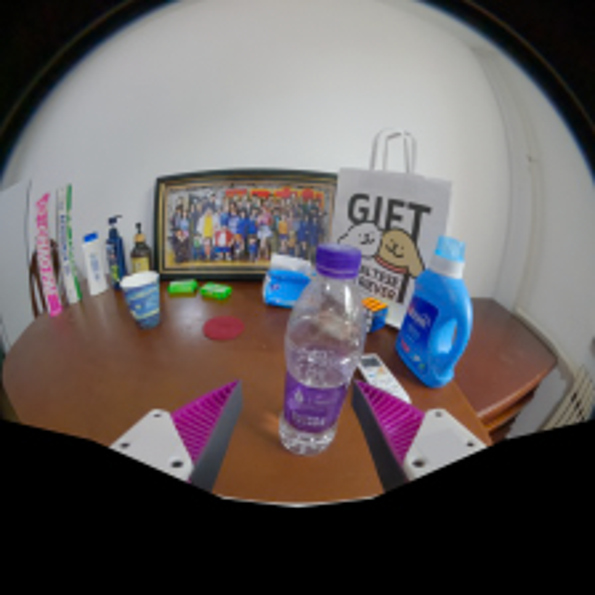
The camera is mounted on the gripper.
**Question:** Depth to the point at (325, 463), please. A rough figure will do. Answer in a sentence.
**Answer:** In this image, the depth of the point at (325, 463) is roughly 9 in.

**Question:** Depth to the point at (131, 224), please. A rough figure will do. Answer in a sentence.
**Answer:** In this image, the depth of the point at (131, 224) is roughly 26 in.

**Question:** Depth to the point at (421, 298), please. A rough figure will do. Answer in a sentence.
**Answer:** In this image, the depth of the point at (421, 298) is roughly 14 in.

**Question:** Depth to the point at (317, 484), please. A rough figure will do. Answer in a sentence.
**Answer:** In this image, the depth of the point at (317, 484) is roughly 8 in.

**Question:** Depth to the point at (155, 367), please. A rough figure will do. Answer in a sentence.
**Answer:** In this image, the depth of the point at (155, 367) is roughly 13 in.

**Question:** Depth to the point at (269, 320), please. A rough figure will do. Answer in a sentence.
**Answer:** In this image, the depth of the point at (269, 320) is roughly 20 in.

